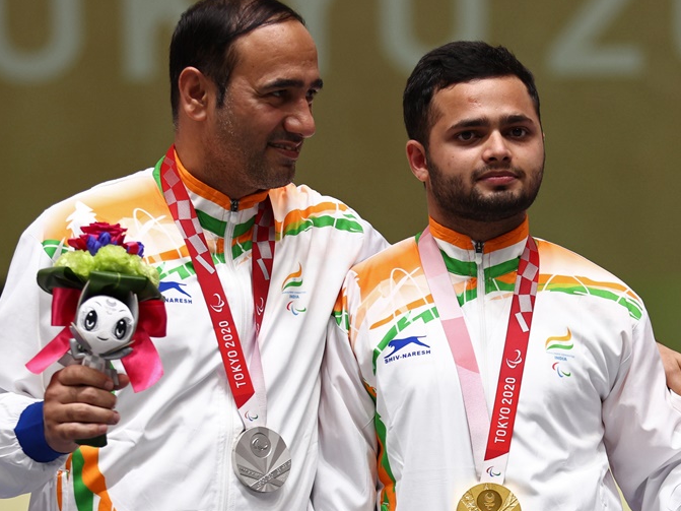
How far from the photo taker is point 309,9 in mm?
11176

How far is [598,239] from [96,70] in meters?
2.20

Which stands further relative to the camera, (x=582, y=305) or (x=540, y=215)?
(x=540, y=215)

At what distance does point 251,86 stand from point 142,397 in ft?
2.27

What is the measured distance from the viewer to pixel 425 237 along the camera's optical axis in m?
5.61

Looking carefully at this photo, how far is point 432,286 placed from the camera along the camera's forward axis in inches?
214

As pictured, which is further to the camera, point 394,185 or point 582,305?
point 394,185

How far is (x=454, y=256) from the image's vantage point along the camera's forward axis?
18.1 ft

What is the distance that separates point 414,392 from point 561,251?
25.1 inches

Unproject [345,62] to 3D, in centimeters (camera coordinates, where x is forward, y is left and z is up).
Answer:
(1121, -2, 80)

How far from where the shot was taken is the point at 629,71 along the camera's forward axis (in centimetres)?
1117

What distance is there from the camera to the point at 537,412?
205 inches

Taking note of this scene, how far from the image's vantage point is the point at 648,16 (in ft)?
36.5

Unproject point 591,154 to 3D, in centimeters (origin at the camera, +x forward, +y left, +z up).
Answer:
(1122, -104, 42)

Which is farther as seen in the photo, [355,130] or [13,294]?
[355,130]

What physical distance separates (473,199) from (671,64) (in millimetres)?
6015

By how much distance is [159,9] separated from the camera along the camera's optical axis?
11.2m

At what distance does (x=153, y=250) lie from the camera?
17.9 ft

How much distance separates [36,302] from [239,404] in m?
0.44

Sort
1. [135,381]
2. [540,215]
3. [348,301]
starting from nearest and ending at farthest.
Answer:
[135,381], [348,301], [540,215]

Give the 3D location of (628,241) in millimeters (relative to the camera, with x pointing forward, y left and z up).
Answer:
(11279, -1203, 59)

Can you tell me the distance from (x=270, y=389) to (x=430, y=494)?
43 centimetres

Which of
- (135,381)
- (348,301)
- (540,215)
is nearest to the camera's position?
(135,381)
